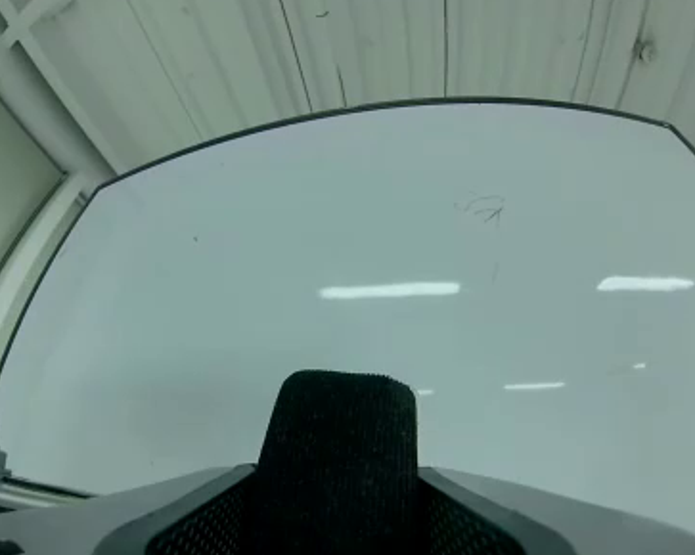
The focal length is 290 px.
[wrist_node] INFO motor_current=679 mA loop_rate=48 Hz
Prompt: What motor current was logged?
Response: 679 mA

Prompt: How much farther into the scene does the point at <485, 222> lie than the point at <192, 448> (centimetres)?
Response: 7.8 centimetres.

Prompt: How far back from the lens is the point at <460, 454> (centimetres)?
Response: 16.4 centimetres.

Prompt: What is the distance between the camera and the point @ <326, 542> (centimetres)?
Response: 6.7 centimetres.

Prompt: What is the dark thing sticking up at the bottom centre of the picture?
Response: A black ribbed part, probably a gripper finger

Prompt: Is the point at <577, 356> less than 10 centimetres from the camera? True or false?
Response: False.

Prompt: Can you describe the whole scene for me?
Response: A smooth, pale grey-white panel takes up most of the view, with a few bright light reflections and some faint dark marks on its surface. Behind its dark curved edge is a pale surface with lines running across it, and a lighter frame is visible on the left. At the bottom, a dark, textured piece sticks up between grey parts that look like the gripper holding the camera.

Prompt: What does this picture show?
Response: A large, glossy pale panel with a dark edge fills most of the view, with a dark ribbed part of the gripper in front of it.

